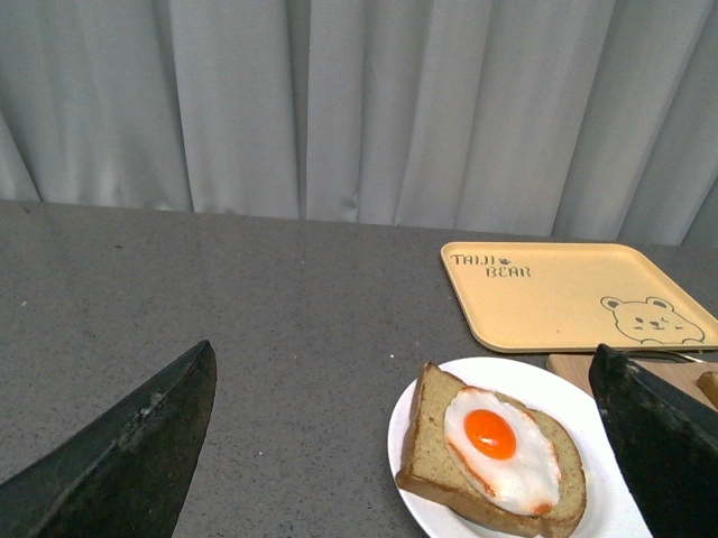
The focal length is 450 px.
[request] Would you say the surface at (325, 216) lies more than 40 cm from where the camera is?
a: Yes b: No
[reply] a
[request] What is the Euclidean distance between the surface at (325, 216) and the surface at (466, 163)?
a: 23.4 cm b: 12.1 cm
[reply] a
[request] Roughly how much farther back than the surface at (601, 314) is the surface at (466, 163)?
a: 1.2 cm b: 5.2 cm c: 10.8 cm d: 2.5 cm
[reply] c
